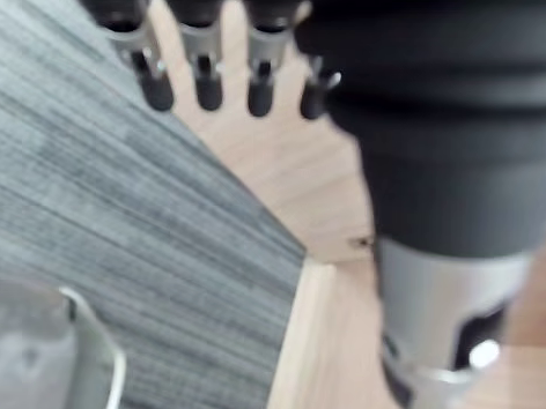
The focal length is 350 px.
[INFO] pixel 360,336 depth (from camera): 0.56m
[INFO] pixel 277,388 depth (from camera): 0.51m
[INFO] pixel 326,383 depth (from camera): 0.51m
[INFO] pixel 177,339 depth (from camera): 0.44m
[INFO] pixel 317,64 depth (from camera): 0.09m
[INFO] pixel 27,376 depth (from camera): 0.12m
